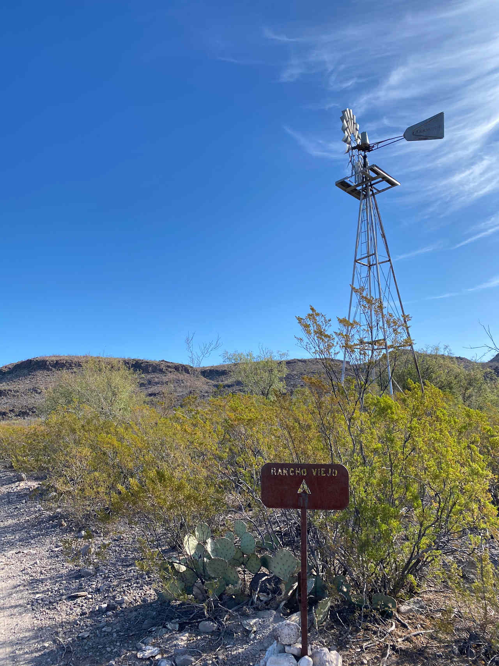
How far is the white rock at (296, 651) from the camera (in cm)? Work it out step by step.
Opposite edges: (284, 651), (311, 649)
Real size ≈ 18.0 cm
Size in the image = √((311 − 284)² + (651 − 649)²) = 27 px
Focal length ≈ 410 px
Depth = focal length × real size / size in the image = 410 × 18.0 / 27 = 273.3 cm
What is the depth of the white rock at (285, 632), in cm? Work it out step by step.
Opposite edges: (273, 632), (300, 632)
Real size ≈ 19.2 cm
Size in the image = 300 − 273 = 27 px
Depth = focal length × real size / size in the image = 410 × 19.2 / 27 = 291.6 cm
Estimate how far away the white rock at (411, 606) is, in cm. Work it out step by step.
Opposite edges: (397, 608), (426, 606)
Real size ≈ 24.7 cm
Size in the image = √((426 − 397)² + (608 − 606)²) = 29 px
Depth = focal length × real size / size in the image = 410 × 24.7 / 29 = 349.2 cm
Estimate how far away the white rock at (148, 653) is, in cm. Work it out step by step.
Opposite edges: (136, 655), (159, 648)
Real size ≈ 18.7 cm
Size in the image = √((159 − 136)² + (655 − 648)²) = 24 px
Depth = focal length × real size / size in the image = 410 × 18.7 / 24 = 319.5 cm
